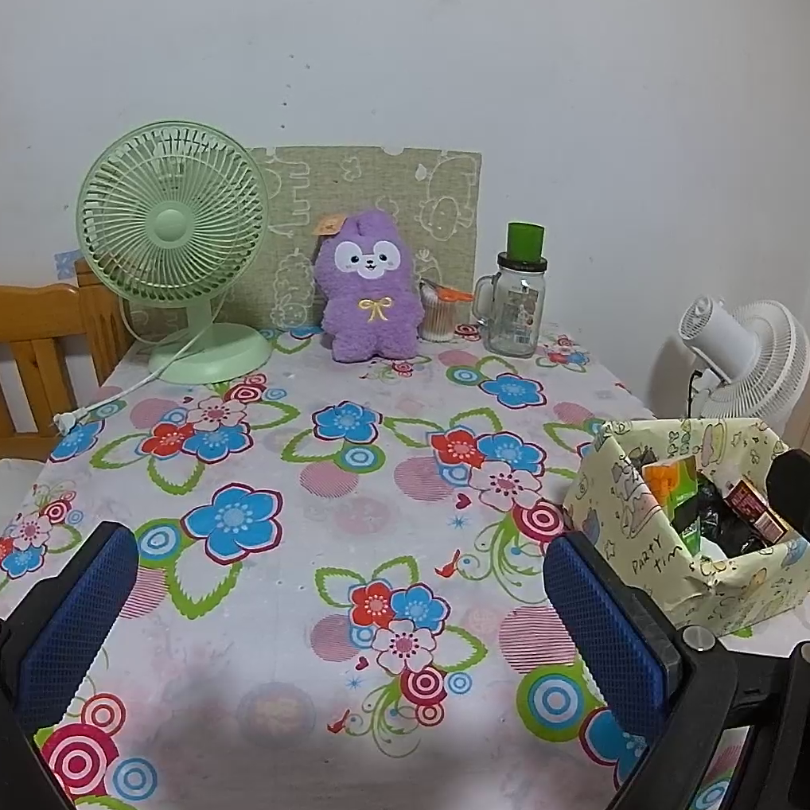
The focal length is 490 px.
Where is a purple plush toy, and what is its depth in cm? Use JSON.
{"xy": [365, 262], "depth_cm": 65.8}
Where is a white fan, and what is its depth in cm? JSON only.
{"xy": [754, 349], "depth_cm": 65.3}
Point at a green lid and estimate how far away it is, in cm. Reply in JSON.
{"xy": [524, 241], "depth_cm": 61.7}
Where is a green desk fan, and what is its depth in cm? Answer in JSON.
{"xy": [171, 209], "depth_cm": 46.9}
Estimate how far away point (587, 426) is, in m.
0.51
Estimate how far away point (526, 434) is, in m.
0.50
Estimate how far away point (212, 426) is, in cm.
52.6
